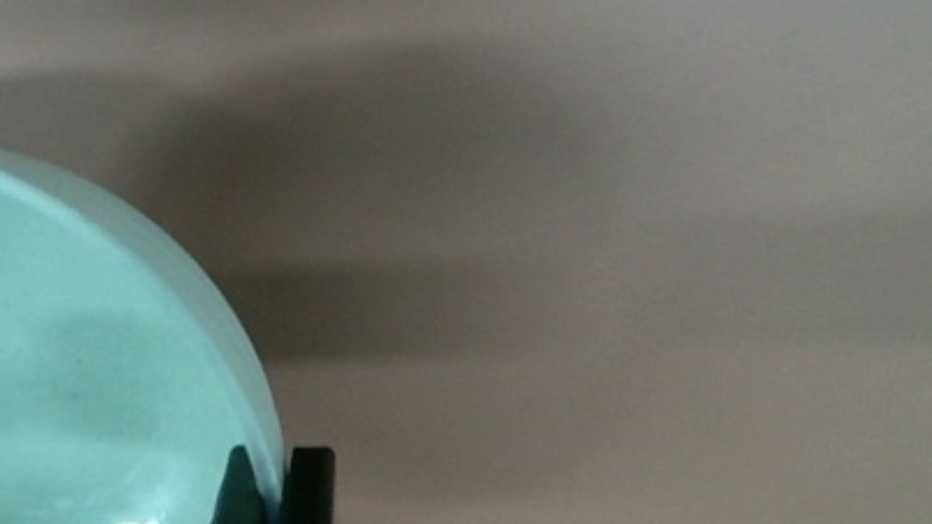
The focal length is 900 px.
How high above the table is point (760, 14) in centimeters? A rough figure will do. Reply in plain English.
Its height is 0 cm.

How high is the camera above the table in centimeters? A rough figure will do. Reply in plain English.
It's 21 cm up.

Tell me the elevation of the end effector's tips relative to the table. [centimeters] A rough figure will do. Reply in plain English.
I'd estimate 8 cm.

